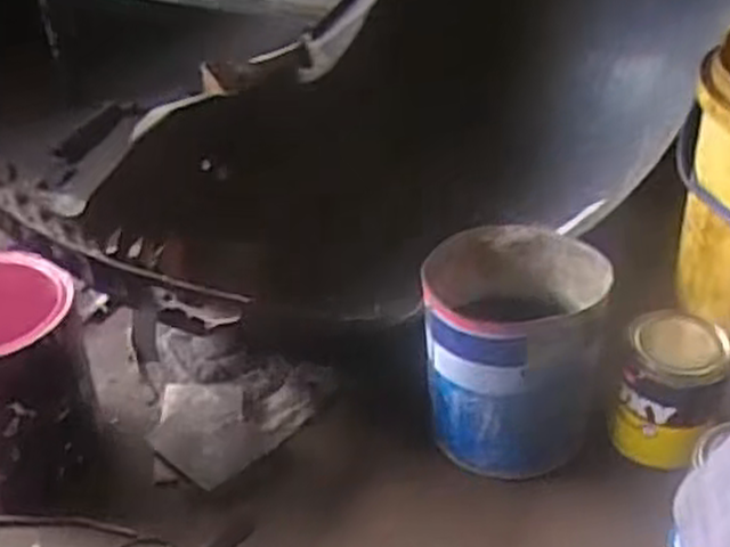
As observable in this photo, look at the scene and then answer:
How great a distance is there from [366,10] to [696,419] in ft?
1.904

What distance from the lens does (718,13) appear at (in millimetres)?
1063

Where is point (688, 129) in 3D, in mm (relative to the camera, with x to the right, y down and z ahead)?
(358, -160, 1015)

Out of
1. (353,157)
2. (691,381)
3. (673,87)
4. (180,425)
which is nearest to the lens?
(691,381)

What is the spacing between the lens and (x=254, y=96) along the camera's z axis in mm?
1031

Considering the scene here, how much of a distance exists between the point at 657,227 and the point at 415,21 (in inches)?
15.14

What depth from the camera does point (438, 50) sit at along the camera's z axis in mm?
1180

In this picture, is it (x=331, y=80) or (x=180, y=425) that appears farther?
(x=331, y=80)

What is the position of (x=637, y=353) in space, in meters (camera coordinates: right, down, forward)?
(0.256, 0.076, 0.861)

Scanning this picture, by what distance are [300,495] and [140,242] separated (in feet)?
1.339

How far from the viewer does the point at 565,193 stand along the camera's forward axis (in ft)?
3.929

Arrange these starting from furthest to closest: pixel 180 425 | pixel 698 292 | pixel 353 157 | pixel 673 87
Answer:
pixel 353 157 → pixel 673 87 → pixel 698 292 → pixel 180 425

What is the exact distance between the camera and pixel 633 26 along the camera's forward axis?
1084mm

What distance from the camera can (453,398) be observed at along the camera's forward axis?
0.858m

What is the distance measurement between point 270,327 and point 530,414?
0.307 metres

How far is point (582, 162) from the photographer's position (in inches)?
47.05

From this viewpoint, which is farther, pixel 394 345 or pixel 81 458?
pixel 394 345

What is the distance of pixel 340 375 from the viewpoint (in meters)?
0.987

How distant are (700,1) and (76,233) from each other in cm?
74.4

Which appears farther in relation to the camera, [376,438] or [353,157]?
[353,157]

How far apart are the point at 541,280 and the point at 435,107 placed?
0.395 metres

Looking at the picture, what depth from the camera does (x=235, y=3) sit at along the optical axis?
50.21 inches

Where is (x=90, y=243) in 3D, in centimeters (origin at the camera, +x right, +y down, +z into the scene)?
(-28.2, -3.1, 92.2)
